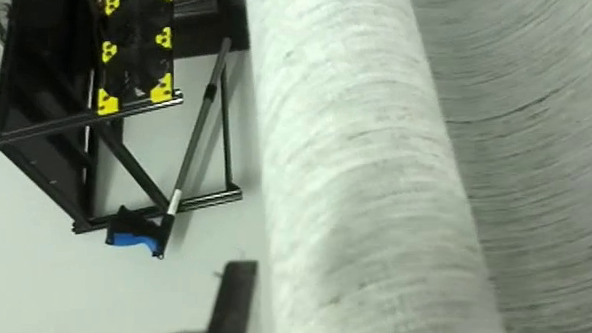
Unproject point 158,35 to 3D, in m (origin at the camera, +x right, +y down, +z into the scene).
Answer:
(-0.257, -0.245, 1.388)

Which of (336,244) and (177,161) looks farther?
(177,161)

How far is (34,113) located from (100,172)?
25.3cm

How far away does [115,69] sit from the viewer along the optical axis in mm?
1361

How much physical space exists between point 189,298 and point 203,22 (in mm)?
739

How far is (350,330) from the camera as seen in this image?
0.157 meters

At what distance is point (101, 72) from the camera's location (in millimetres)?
1364

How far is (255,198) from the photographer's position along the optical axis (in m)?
1.641

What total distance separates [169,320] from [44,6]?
2.507 feet

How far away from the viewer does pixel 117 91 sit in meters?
1.331

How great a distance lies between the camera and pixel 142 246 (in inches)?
63.01

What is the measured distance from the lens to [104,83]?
1348 mm

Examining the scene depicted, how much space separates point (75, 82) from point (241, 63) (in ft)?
1.316

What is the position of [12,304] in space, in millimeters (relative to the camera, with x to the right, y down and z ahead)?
(-601, 294, 1563)

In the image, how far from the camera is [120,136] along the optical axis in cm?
142.0

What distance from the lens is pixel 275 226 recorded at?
19.1 centimetres

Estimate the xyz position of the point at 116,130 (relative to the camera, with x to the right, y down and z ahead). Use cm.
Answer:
(-34.0, -6.8, 140.4)

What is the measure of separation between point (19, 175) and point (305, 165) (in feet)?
5.522

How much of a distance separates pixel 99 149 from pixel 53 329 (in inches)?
17.71
